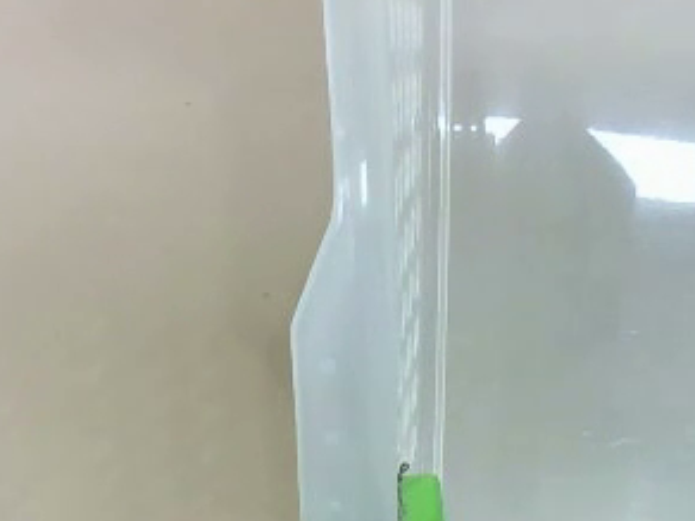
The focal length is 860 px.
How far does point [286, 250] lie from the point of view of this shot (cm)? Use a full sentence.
Point [286, 250] appears at a camera distance of 22.3 cm.
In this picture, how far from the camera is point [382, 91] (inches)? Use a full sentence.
In this image, the depth of point [382, 91] is roughly 4.6 in.
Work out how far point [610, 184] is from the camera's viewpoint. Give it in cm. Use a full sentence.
Relative to the camera, point [610, 184] sits at a depth of 19.7 cm.
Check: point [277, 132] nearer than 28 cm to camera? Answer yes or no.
Yes.
